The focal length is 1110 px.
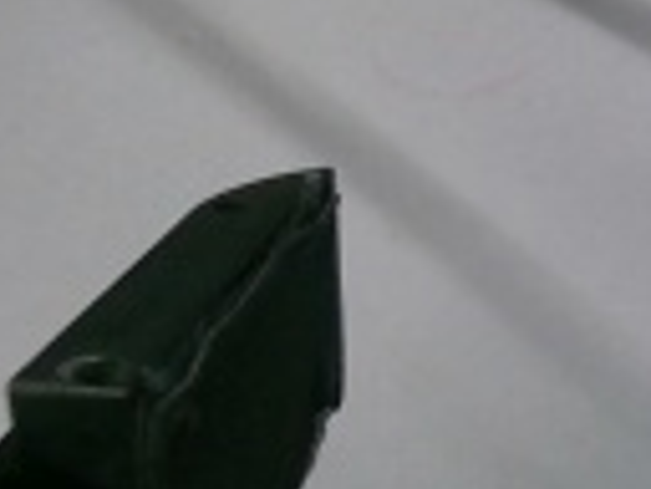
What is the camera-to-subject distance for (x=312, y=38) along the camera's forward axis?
22.9 cm

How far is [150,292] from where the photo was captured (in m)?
0.080

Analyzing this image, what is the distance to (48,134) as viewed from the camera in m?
0.236

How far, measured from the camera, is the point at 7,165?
0.235 metres

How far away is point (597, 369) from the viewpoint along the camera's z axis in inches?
6.34

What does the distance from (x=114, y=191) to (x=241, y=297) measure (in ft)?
0.475

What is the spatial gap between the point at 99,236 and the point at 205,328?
143 mm

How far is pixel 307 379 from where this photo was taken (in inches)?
3.60

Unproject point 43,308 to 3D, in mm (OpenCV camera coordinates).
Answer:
(-46, 10, 208)

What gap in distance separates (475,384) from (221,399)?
0.096 meters

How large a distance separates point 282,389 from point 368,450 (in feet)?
0.273

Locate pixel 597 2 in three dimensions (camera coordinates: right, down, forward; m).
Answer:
(0.052, -0.047, 0.208)

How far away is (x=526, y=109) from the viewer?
0.645ft

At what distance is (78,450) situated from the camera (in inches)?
2.78

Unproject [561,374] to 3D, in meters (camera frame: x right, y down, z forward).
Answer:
(0.035, 0.019, 0.163)

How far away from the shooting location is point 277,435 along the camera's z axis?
0.086 metres
